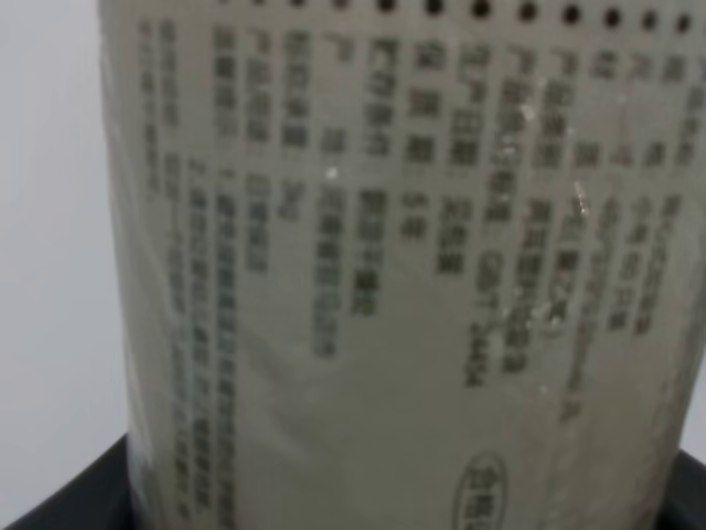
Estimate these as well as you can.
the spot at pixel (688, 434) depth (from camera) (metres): 0.34
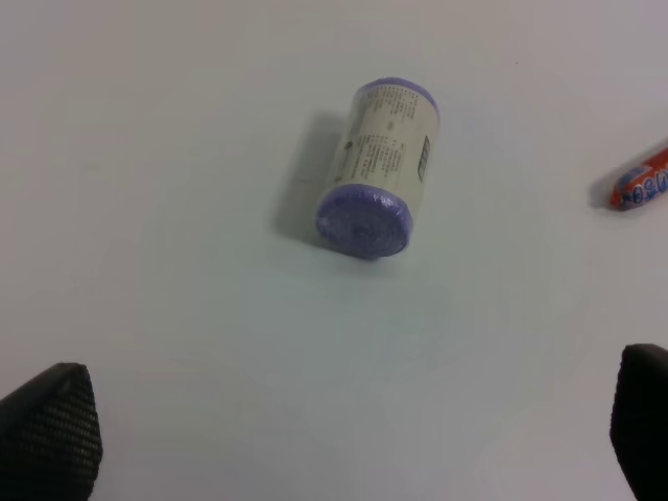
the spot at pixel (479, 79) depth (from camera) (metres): 0.52
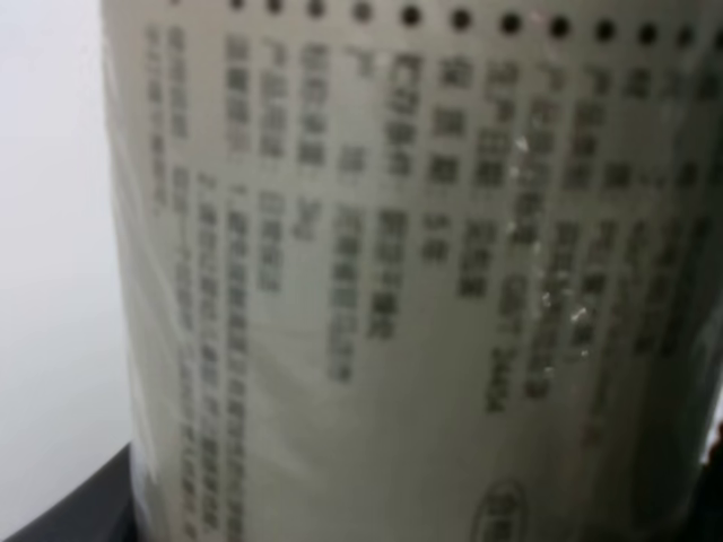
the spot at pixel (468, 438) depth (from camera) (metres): 0.07
